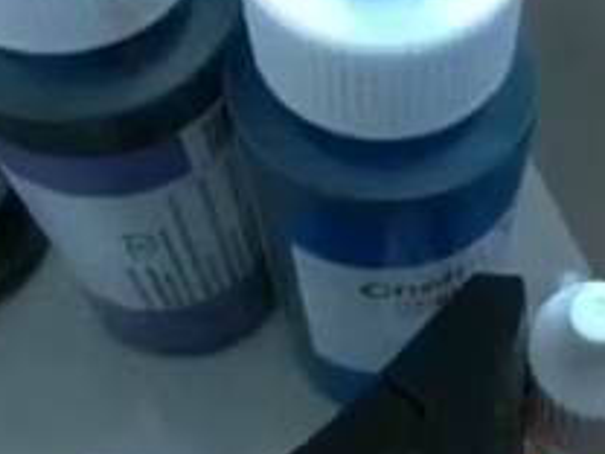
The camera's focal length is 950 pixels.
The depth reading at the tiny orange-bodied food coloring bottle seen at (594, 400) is 8.9 cm.
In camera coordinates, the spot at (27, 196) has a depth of 12.7 cm.
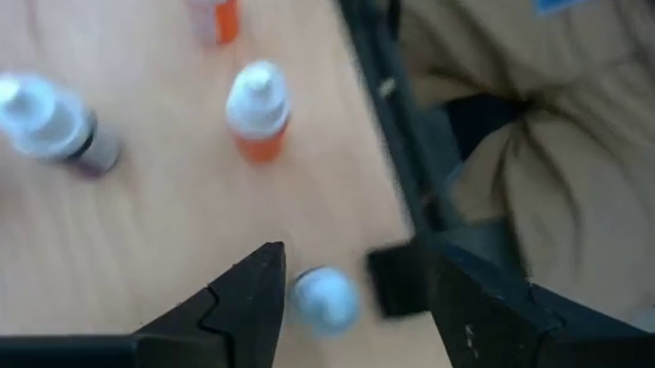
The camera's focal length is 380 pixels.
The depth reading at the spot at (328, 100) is 14.8 cm.
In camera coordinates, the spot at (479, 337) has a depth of 7.8 cm.
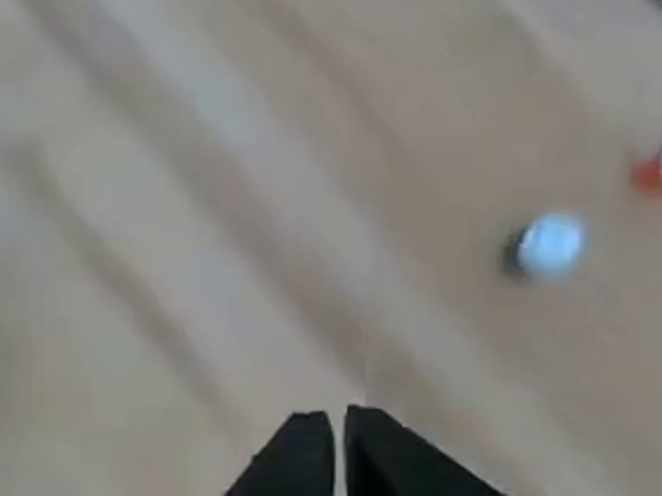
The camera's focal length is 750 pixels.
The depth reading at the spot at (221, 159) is 29.2 cm.
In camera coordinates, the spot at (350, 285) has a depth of 28.6 cm.
